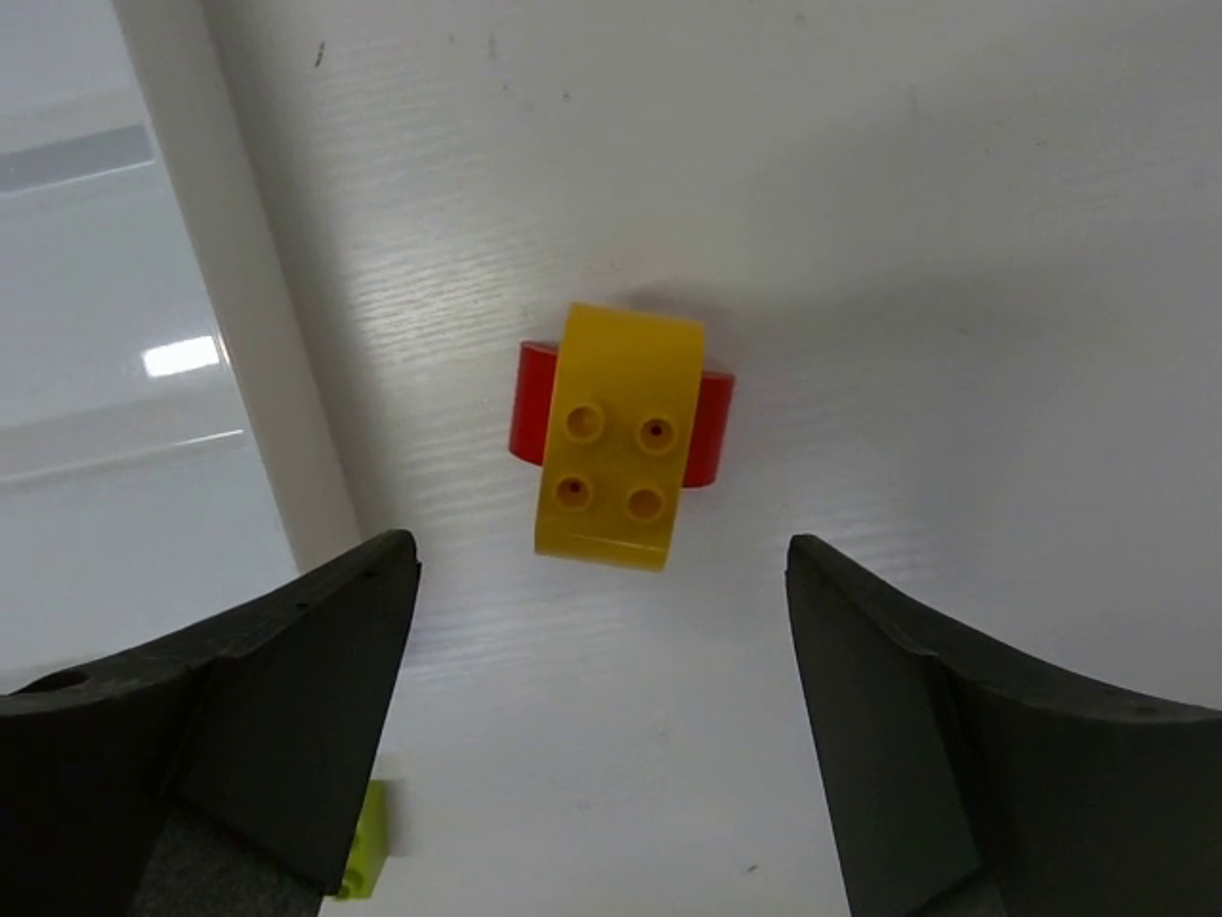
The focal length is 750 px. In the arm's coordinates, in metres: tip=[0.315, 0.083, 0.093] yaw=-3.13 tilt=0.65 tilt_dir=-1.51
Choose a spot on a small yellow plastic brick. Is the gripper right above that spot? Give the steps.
Small yellow plastic brick: pixel (625, 392)
Going straight down, the gripper lands at: (606, 514)
Gap right in the image ≈ 0.004 m
Gap up in the image ≈ 0.028 m
Image right, in the arm's axes = (cos(yaw), sin(yaw)) = (cos(-3.13), sin(-3.13)) = (-1.000, -0.012)
Image up, in the arm's axes = (-sin(yaw), cos(yaw)) = (0.012, -1.000)
Move = gap right * image right + gap up * image up = 0.004 * (-1.000, -0.012) + 0.028 * (0.012, -1.000) = (-0.004, -0.028) m
Goal = tip + move = (0.315, 0.083) + (-0.004, -0.028) = (0.311, 0.055) m
Distance to move = sqrt((-0.004)^2 + (-0.028)^2) = 0.028 m
Lined up (within 0.02 m)? 0.028 >= 0.02, so no
